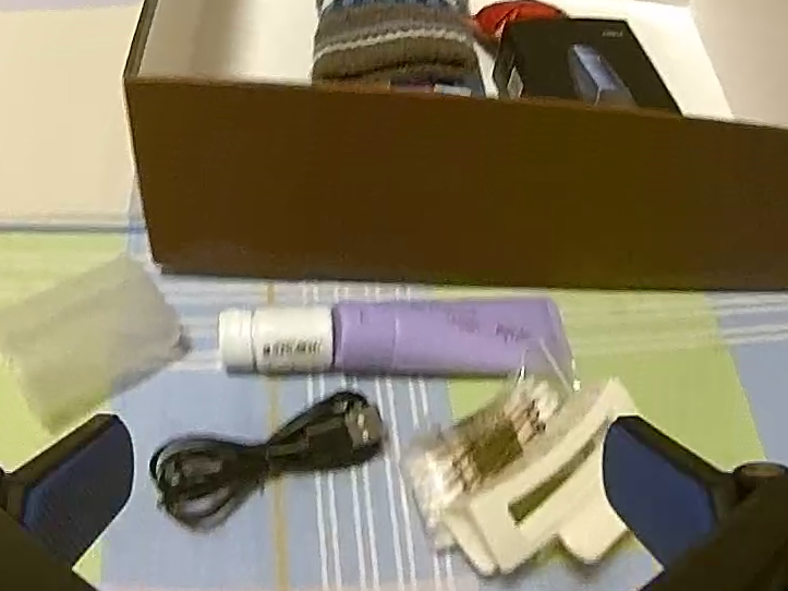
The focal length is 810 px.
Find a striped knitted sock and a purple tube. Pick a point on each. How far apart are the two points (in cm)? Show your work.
Striped knitted sock: pixel (392, 16), depth ≈ 42.6 cm
Purple tube: pixel (399, 336), depth ≈ 33.7 cm
Offset in the image plane ≈ 15.9 cm
Depth offset = 42.6 - 33.7 = 8.9 cm
Total distance = sqrt(offset in the image plane^2 + depth offset^2) = sqrt(15.9^2 + 8.9^2) = 18.2 cm
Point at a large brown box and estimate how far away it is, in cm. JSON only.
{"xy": [278, 173], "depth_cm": 31.8}
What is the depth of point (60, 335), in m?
0.322
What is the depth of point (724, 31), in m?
0.490
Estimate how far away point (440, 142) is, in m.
0.304
